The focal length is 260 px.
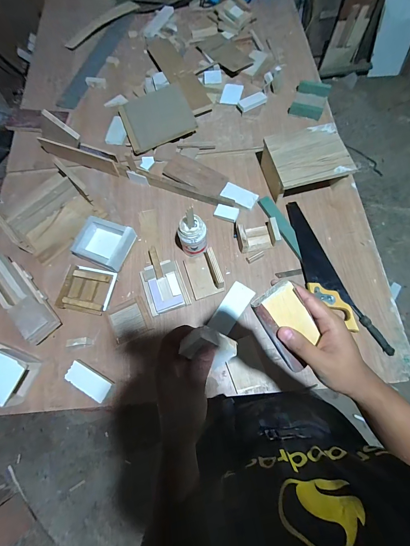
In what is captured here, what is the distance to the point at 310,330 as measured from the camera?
301 mm

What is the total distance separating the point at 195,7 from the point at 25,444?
2191mm

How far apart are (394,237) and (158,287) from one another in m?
1.58

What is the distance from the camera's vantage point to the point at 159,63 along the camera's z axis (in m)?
1.05

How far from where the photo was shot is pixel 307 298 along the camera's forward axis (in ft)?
0.98

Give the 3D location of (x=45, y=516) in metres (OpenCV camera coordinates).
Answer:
(-0.706, 1.078, 1.128)

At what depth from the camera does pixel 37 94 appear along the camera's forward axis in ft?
3.40

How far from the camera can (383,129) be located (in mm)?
1667

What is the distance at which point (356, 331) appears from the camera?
0.67 m

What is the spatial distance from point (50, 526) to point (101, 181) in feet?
4.87

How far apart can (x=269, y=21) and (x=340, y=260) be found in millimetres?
1144

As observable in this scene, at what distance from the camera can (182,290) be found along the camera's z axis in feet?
2.36

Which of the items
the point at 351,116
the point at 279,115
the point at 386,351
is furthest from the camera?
the point at 351,116

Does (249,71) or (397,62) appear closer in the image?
(249,71)

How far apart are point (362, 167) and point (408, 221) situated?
46.4 cm

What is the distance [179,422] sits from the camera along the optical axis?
312mm

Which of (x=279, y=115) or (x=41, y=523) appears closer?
(x=279, y=115)

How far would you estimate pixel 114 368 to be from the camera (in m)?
0.68

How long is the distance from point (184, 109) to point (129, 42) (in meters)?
0.53

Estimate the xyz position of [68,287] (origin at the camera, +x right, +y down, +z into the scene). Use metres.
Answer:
(-0.384, 0.041, 0.717)

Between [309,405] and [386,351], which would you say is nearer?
[309,405]

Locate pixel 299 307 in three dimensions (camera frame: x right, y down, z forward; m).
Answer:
(0.108, 0.040, 0.292)

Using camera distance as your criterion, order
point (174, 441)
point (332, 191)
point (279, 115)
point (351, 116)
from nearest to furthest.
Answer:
point (174, 441)
point (332, 191)
point (279, 115)
point (351, 116)
